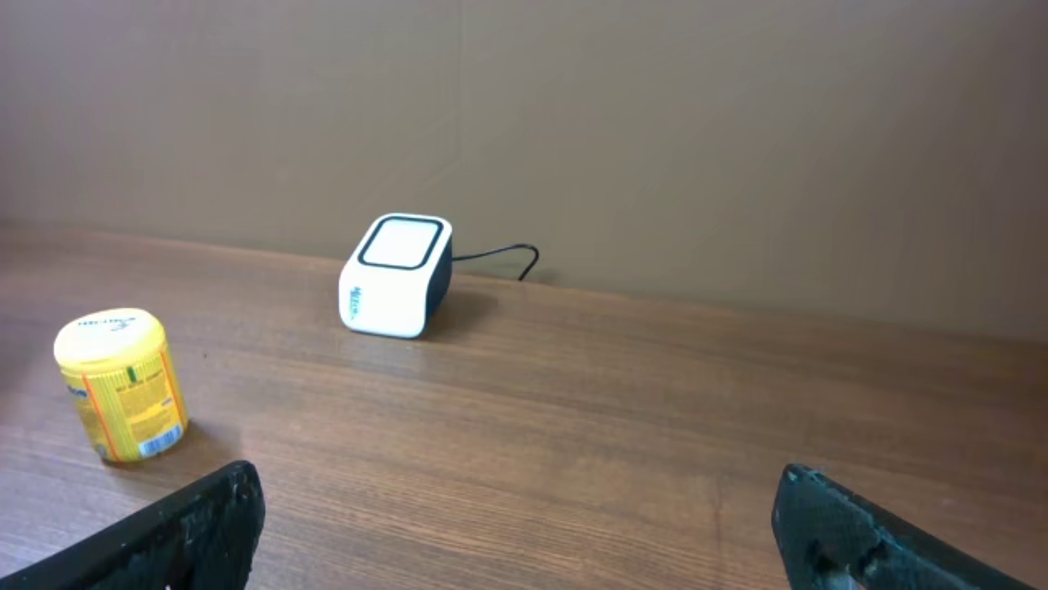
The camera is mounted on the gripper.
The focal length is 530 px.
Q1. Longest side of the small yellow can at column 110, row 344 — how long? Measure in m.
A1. 0.101 meters

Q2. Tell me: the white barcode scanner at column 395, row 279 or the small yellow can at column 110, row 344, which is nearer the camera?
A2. the small yellow can

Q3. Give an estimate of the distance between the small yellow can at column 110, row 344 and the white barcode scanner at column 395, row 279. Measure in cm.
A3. 22.9 centimeters

